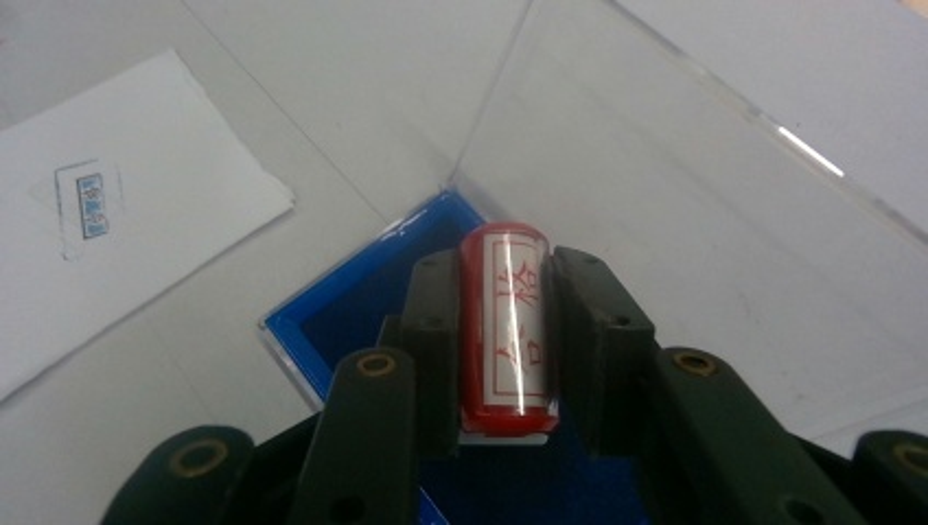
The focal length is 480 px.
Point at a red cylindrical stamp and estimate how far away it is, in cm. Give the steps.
Position in the image: (506, 388)
Edges: (503, 223), (510, 435)
Span in pixels = √((510 - 503)² + (435 - 223)²) = 212 px
Actual span ≈ 4.1 cm
Depth = focal length × actual span / span in pixels = 480 × 4.1 / 212 = 9.3 cm
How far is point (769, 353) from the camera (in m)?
0.179
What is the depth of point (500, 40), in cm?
23.6
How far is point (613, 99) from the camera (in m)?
0.224
